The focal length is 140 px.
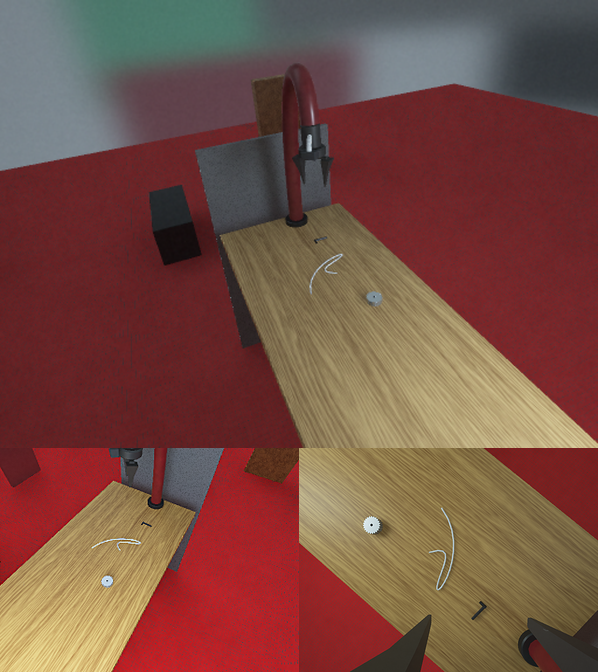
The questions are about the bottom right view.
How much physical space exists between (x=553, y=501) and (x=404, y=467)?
1.189 metres

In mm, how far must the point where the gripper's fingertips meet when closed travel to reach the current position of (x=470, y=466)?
397

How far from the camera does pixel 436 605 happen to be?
0.384 m

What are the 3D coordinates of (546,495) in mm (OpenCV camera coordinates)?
(759, -496, 1102)

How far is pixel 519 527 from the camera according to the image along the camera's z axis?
36.8 centimetres

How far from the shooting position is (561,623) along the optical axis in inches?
14.41

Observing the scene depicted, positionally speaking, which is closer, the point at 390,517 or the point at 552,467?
the point at 390,517

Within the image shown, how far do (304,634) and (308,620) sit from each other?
123mm

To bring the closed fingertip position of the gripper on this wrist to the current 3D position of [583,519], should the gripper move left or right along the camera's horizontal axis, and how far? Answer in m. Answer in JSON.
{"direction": "right", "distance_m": 1.007}

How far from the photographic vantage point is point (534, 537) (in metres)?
0.367

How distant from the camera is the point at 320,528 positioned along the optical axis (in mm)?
400

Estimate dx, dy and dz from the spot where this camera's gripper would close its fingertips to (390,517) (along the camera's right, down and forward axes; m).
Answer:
(-0.179, -0.160, 0.284)

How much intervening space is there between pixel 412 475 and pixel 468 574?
304 millimetres

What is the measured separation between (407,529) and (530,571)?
13.48 inches

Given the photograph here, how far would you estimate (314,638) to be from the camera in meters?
1.231

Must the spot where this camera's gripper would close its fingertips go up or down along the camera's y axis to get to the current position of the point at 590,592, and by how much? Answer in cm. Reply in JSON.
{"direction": "down", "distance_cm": 3.8}

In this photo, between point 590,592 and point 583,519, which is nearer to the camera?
point 590,592

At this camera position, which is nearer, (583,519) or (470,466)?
(470,466)

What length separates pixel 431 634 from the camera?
0.386 meters

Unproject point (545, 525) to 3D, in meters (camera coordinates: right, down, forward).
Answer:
(0.247, -0.089, 0.365)

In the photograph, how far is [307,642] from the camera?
123.5 cm

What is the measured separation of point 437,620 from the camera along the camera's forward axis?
1.262ft

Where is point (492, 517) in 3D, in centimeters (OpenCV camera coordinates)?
(11.6, -11.1, 37.2)

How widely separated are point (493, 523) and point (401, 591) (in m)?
0.307

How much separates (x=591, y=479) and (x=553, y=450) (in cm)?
35.7
